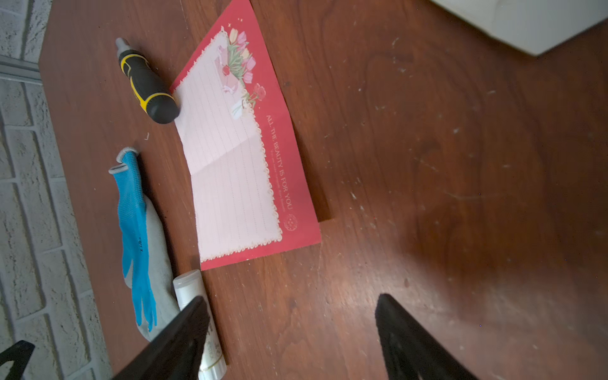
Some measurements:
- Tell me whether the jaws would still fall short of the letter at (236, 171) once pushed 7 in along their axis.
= No.
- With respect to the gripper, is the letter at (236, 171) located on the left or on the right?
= left
